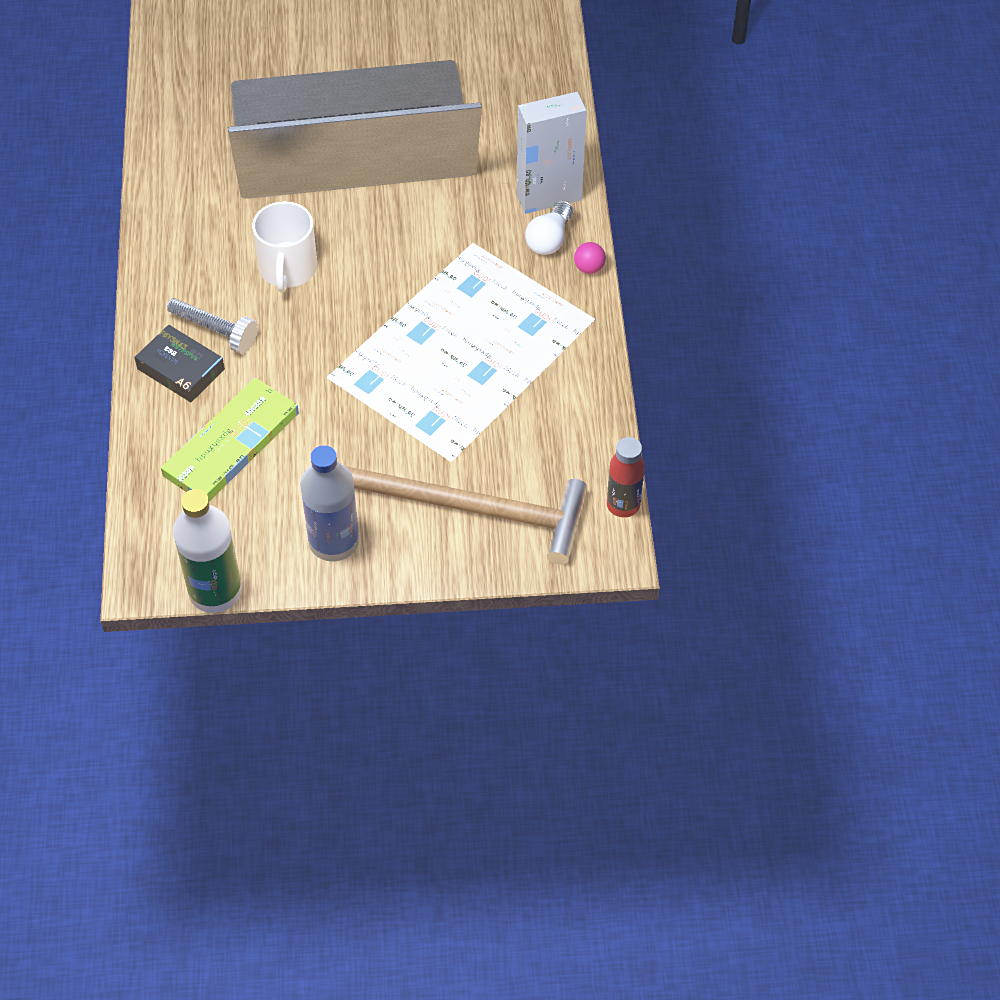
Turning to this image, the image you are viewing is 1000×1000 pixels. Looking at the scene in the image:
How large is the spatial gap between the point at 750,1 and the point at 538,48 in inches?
47.89

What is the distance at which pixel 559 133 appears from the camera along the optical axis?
8.473ft

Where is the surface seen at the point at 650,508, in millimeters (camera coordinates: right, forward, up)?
(261, 3400, -15)

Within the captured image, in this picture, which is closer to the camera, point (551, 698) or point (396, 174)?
point (396, 174)

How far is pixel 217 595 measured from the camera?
2309 mm

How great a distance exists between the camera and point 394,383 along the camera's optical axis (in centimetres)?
253.0

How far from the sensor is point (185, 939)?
9.722 ft

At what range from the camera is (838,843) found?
305.4cm

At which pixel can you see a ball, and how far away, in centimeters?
[589, 257], 260.0 centimeters

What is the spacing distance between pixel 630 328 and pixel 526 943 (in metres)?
1.205

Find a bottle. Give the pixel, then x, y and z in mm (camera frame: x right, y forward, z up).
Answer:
[206,554], at (-334, 2232, -62)

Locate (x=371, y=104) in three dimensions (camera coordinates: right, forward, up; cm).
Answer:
(-18.3, 279.2, 56.4)

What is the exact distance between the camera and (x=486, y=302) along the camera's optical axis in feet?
8.549

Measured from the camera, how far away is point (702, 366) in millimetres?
3573

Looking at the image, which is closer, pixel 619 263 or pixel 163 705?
pixel 163 705

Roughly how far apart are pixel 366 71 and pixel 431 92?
0.340 feet

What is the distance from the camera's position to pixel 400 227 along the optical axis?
2.679m

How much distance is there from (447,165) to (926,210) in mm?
1421
